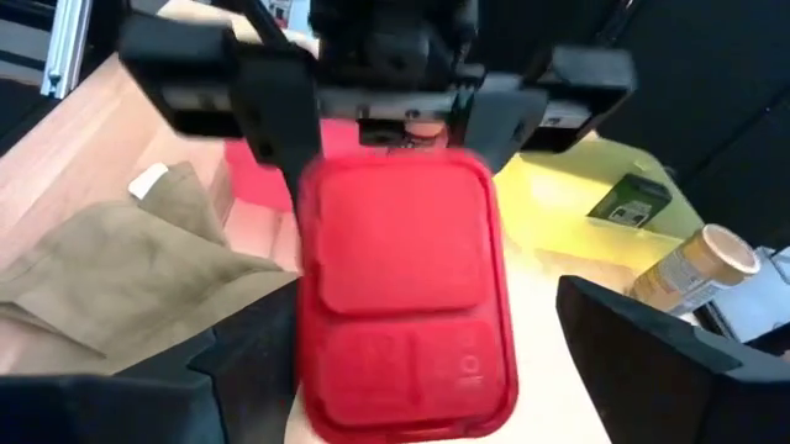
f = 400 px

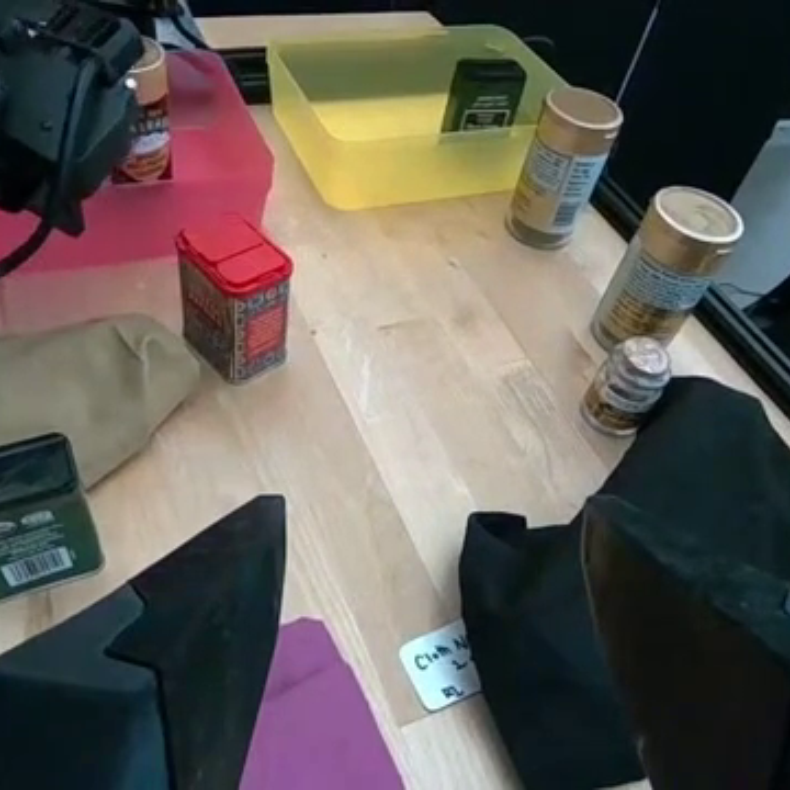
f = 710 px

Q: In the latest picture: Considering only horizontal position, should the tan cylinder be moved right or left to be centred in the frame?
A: Left.
